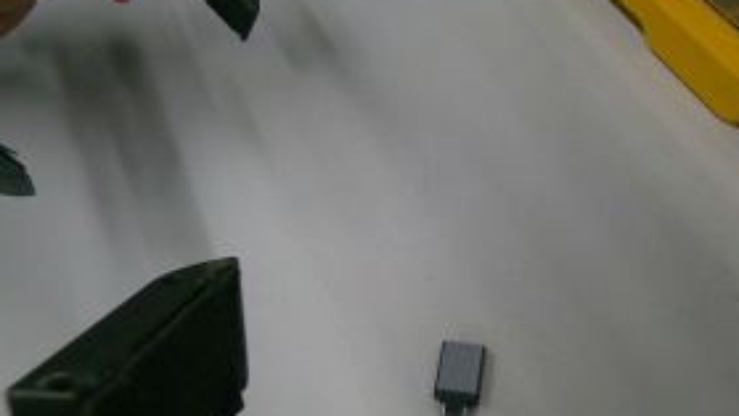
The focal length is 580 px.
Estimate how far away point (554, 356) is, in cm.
19.1
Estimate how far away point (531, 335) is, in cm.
19.5
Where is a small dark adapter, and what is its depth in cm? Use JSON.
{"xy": [459, 374], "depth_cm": 18.2}
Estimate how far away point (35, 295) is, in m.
0.217
